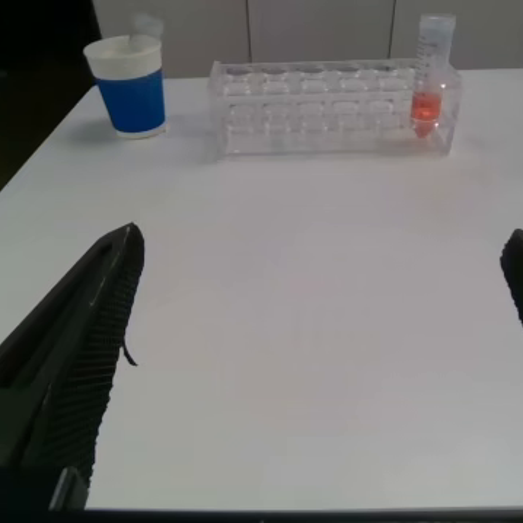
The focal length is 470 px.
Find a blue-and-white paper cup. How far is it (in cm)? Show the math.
Pixel: (123, 57)
Endpoints: (122, 37), (127, 137)
Size in the image = sqrt((127 - 122)^2 + (137 - 37)^2) = 100 px
Real size: about 10.7 cm
Depth = focal length * real size / size in the image = 470 * 10.7 / 100 = 50.3 cm
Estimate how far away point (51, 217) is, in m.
0.409
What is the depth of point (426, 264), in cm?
34.7
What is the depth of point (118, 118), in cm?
50.5
